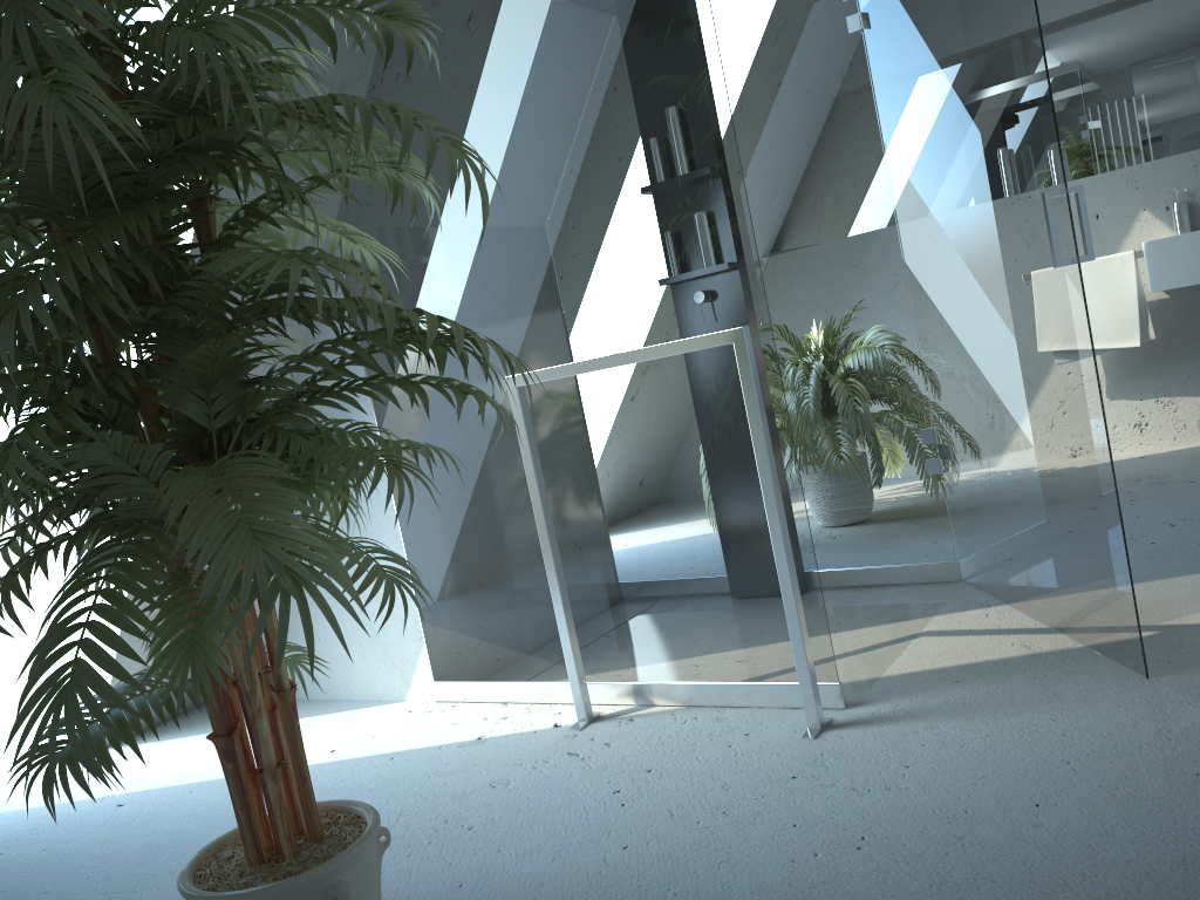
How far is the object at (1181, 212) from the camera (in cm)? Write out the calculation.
Edges: (1177, 189), (1183, 234)
Physical span: about 18.9 cm
Apparent span = sqrt((1183 - 1177)^2 + (234 - 189)^2) = 45 px
Focal length: about 1040 px
Distance = focal length * physical span / apparent span = 1040 * 18.9 / 45 = 436.8 cm
